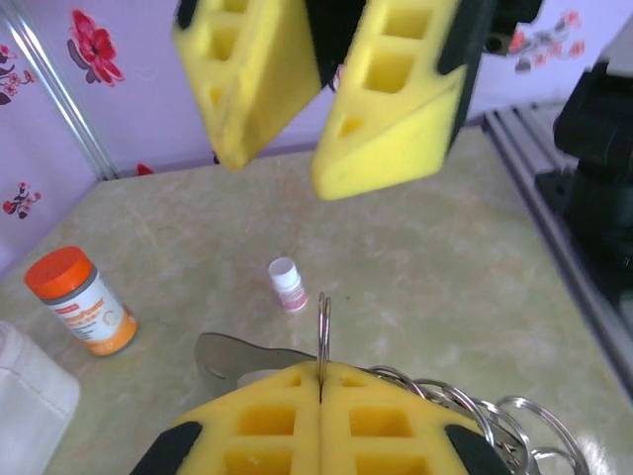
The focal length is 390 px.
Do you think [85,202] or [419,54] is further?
[85,202]

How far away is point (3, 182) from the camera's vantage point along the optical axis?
59.5cm

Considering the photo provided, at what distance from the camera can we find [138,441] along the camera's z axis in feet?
1.034

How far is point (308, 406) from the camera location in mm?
70

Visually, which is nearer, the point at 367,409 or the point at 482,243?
the point at 367,409

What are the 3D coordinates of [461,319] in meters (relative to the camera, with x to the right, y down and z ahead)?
(0.128, 0.072, 0.343)

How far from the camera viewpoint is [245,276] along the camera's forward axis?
449 mm

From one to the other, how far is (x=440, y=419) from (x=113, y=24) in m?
0.762

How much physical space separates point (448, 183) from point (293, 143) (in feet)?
1.056

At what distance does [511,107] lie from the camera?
2.090 ft

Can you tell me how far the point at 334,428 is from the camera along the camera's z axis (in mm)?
63

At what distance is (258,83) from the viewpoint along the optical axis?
104 millimetres

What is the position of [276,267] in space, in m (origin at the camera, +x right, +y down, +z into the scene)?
(-0.038, 0.029, 0.371)

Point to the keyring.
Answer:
[322,322]

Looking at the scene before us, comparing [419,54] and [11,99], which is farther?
[11,99]

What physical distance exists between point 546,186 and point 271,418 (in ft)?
1.564

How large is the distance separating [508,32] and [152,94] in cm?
69.6

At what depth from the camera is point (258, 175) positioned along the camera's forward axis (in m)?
0.638
